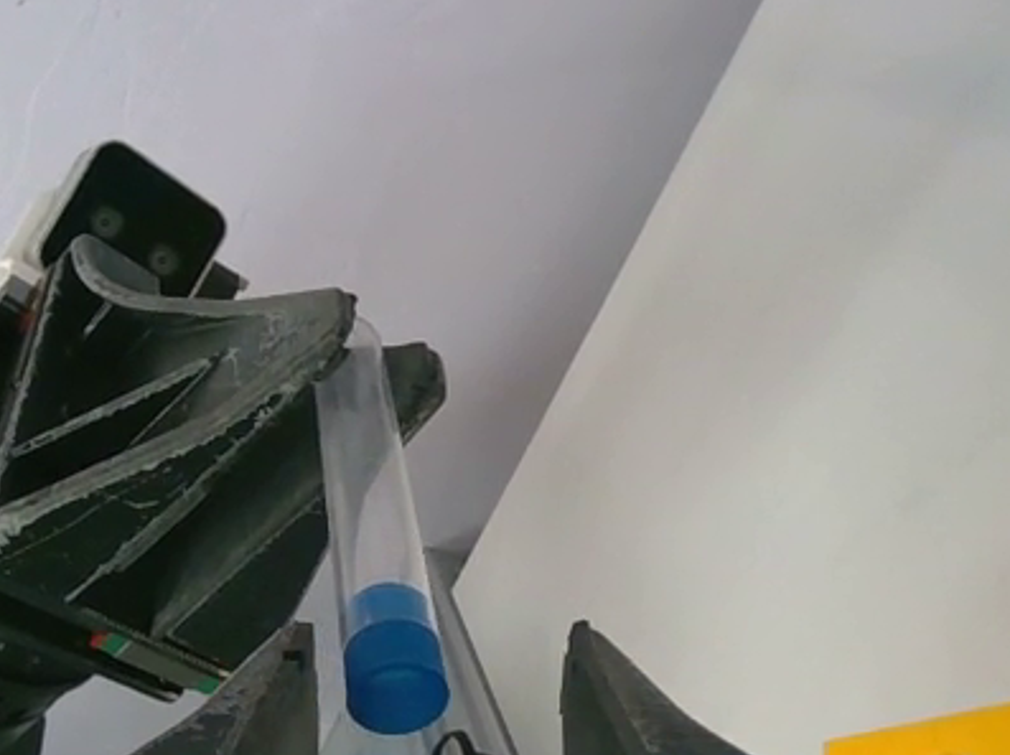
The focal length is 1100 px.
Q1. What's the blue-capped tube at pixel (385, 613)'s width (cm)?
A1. 1.2 cm

